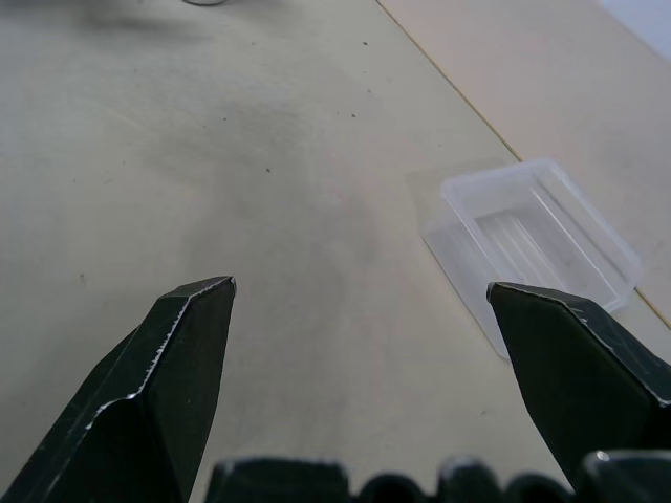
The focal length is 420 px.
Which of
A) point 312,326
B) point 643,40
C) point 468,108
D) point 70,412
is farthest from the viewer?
point 643,40

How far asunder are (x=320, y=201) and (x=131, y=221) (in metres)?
0.11

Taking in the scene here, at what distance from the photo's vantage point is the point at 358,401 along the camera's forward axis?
200mm

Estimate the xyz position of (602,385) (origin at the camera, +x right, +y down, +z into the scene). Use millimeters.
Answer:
(44, 22, 66)

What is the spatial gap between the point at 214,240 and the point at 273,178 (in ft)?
0.20

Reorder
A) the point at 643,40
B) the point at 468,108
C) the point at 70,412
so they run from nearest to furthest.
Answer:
1. the point at 70,412
2. the point at 468,108
3. the point at 643,40

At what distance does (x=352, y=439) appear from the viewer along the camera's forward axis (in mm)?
190

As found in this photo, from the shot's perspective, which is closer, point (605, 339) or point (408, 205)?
point (605, 339)

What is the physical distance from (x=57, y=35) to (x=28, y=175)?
124mm

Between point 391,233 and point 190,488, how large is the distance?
21.4cm

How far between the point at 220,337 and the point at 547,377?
69 mm

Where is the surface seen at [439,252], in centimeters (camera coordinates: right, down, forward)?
(7.2, 0.1, 26.9)

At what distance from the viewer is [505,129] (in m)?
0.37

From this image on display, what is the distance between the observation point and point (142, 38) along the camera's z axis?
301 mm

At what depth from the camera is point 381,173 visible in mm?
296

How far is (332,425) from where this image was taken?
0.19 metres

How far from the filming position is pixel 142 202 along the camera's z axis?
22.9 cm

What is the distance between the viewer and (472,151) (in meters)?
0.34

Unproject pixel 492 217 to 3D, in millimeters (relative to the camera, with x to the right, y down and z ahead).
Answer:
(118, -24, 298)

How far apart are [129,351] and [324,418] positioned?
0.470ft

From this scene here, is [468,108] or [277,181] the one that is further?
[468,108]

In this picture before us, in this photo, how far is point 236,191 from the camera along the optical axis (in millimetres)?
252
